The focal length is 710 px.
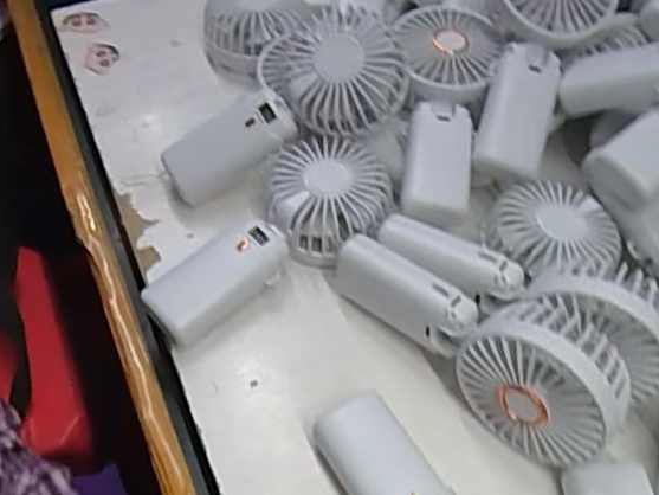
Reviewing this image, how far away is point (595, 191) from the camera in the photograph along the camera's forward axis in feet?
1.55

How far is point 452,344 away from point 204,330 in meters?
0.15

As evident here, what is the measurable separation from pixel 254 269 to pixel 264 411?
3.43 inches

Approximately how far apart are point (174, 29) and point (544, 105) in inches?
12.89

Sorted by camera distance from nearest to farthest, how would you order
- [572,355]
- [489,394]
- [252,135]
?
[572,355] → [489,394] → [252,135]

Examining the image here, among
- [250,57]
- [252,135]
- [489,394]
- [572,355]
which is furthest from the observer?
[250,57]

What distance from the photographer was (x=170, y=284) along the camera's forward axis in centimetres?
43.8

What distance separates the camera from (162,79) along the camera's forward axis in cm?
60.5

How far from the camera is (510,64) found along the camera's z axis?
486mm

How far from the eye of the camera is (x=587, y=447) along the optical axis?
0.36 m

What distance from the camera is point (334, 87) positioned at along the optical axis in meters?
0.48

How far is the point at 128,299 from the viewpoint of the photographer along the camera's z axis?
492 millimetres

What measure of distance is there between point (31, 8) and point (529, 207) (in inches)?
19.39

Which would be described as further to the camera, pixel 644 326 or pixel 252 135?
pixel 252 135

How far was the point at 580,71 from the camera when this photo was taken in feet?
1.61

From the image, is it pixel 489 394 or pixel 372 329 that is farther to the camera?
pixel 372 329

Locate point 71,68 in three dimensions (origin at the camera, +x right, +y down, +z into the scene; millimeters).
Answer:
(-217, -151, 597)

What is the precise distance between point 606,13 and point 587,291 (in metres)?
0.23

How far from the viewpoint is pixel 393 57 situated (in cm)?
47.8

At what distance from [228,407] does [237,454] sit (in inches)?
1.15

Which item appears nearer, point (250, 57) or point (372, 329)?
point (372, 329)

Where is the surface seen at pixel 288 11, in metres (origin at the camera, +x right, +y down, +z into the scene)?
(-0.034, -0.192, 0.578)

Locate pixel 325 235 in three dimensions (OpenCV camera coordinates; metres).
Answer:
(-0.002, -0.008, 0.465)
